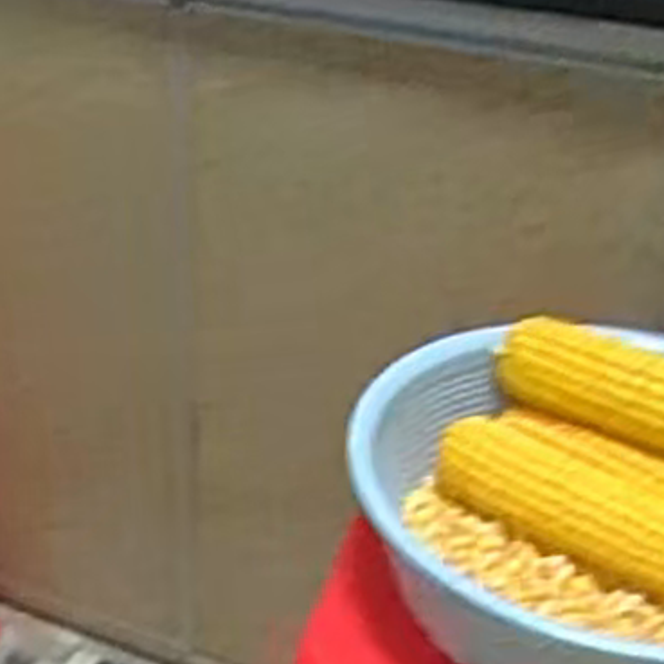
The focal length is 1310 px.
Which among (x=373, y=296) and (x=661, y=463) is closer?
(x=661, y=463)

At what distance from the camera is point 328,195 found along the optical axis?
105.6 centimetres

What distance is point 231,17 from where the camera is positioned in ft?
3.272

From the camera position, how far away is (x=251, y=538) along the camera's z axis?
120.2cm

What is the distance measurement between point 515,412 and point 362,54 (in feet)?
0.986

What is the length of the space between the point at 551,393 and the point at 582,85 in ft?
0.741

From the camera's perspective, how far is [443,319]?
3.491ft

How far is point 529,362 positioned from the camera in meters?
0.835

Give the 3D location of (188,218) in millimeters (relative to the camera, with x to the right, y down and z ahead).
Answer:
(-124, -97, 1115)

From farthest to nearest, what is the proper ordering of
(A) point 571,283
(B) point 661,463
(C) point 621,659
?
(A) point 571,283 → (B) point 661,463 → (C) point 621,659

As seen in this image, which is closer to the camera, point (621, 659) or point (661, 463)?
point (621, 659)

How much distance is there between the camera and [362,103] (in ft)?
3.293

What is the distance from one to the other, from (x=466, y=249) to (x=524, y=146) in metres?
0.104

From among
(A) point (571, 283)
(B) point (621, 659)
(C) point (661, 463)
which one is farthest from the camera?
(A) point (571, 283)

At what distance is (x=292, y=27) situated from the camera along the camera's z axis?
0.984 metres

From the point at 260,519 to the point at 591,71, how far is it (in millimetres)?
510

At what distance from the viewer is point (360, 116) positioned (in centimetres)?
100.8

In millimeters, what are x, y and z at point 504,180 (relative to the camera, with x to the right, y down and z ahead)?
(128, -114, 989)

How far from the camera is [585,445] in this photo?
2.750 ft

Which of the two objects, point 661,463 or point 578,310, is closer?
point 661,463

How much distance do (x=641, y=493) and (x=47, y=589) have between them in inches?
30.82

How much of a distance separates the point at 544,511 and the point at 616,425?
0.074m

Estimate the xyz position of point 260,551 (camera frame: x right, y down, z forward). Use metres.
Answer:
(-0.066, 0.195, 1.201)
